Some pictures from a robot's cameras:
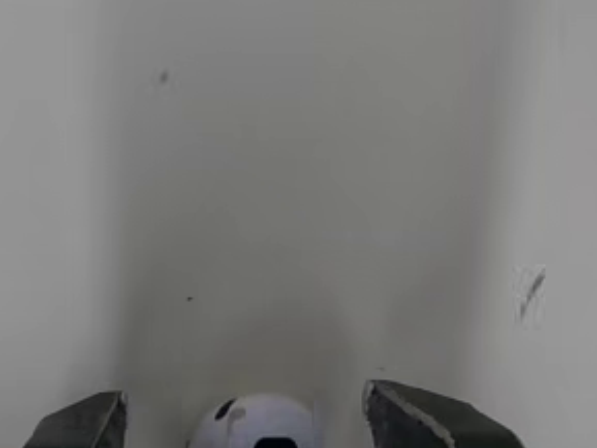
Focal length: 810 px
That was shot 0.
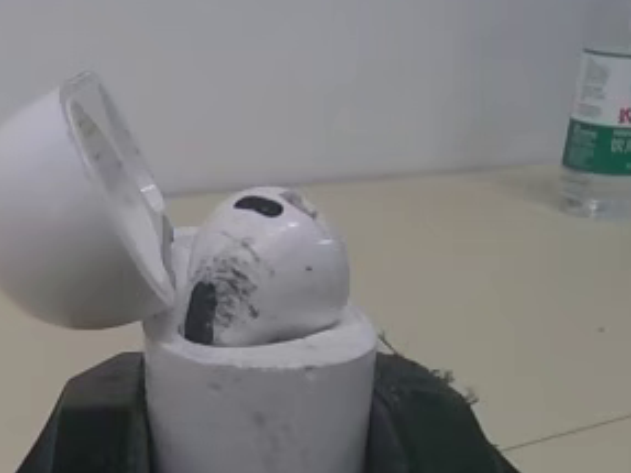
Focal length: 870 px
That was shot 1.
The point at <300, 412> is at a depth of 7.1 cm.
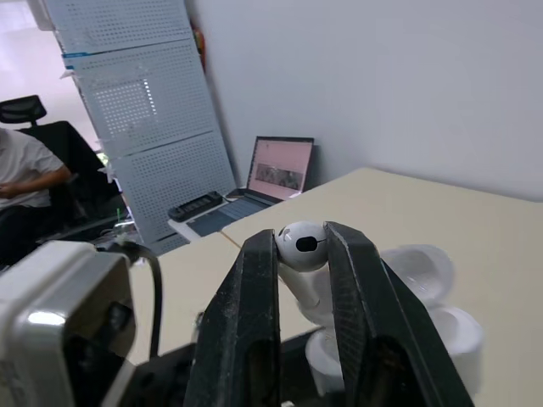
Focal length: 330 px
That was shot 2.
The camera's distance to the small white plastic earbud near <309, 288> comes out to 10.5 cm.
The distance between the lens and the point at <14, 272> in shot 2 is 9.8 cm.
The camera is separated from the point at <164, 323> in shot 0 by 10.3 cm.
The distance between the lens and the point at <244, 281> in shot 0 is 10.4 cm.
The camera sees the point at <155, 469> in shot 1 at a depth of 7.7 cm.
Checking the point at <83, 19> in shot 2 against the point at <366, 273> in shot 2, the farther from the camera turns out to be the point at <83, 19> in shot 2.
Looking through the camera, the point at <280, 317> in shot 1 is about 7.3 cm away.
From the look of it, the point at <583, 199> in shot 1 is 74.9 cm from the camera.
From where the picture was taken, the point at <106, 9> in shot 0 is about 9.5 cm away.
